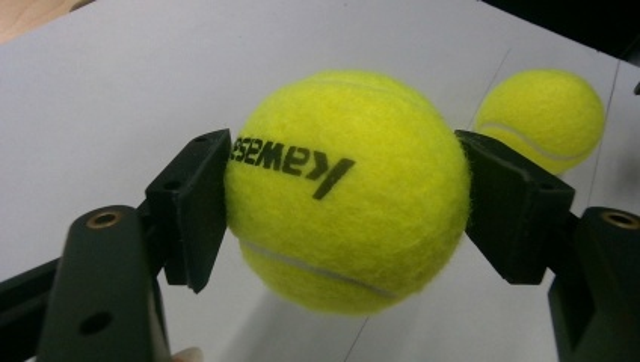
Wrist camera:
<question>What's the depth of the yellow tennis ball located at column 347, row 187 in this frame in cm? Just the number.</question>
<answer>7.5</answer>
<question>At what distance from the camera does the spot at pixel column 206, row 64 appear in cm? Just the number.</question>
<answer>24.2</answer>
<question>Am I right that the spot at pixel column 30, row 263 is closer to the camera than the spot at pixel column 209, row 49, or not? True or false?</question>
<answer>True</answer>
